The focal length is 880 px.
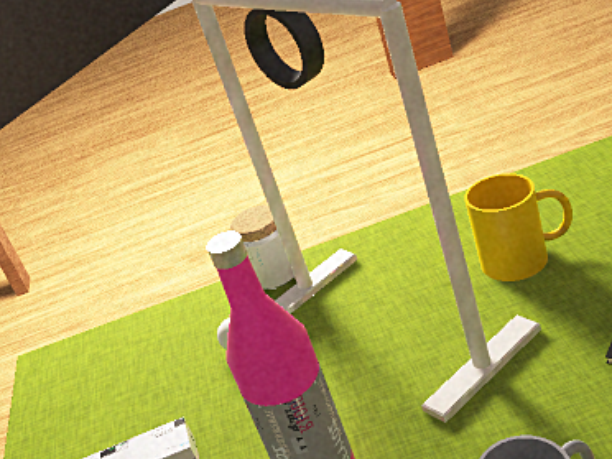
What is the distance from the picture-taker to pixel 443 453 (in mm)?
871

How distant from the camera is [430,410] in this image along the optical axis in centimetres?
91.0

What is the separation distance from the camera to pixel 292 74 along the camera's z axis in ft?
3.032

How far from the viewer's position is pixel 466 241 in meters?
1.148

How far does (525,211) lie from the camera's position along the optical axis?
1011 mm

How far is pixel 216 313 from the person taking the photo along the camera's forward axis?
1.175 metres

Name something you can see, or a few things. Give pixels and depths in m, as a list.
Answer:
- mug (512, 229): 1.016 m

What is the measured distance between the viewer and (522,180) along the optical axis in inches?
41.31

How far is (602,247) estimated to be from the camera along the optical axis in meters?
1.060
